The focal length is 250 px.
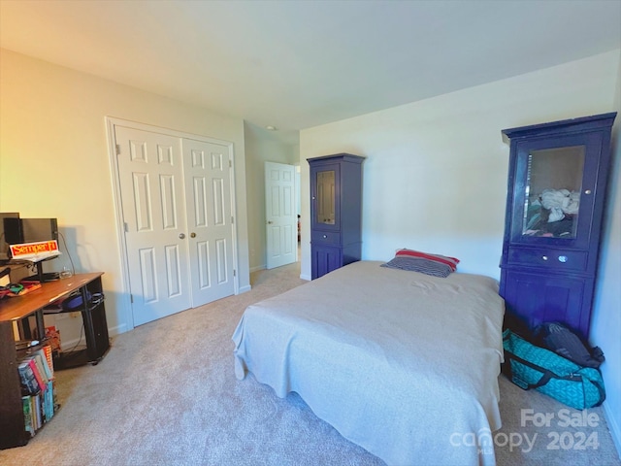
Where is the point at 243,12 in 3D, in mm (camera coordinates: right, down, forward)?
(-393, -1287, 1470)

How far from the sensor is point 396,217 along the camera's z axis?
123 inches

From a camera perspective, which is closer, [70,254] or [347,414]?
[347,414]

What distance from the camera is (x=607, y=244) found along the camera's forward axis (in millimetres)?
1799

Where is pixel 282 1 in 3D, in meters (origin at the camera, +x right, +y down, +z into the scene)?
(-0.15, -1.28, 1.40)

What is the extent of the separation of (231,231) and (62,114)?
1.91 meters

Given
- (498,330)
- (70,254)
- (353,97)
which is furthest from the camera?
(353,97)

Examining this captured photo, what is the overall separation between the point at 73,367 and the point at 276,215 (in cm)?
338

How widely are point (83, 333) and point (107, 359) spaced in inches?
19.9

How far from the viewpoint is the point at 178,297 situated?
2.95m

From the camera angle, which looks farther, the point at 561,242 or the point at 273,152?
the point at 273,152

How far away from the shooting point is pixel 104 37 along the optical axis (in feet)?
5.55

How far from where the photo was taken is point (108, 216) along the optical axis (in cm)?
240

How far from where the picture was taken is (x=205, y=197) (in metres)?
3.08

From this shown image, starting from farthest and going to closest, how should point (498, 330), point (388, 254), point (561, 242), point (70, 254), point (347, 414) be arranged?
1. point (388, 254)
2. point (70, 254)
3. point (561, 242)
4. point (498, 330)
5. point (347, 414)

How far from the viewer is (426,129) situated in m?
2.80

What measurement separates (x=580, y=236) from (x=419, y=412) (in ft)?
5.91

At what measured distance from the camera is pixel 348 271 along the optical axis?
2689mm

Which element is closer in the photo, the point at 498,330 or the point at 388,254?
the point at 498,330

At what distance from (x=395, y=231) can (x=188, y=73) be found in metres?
2.69

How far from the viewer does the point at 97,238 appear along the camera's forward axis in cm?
234

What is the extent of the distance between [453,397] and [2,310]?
236 centimetres

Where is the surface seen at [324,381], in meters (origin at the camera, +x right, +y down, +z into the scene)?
(0.08, 0.81, 1.38)
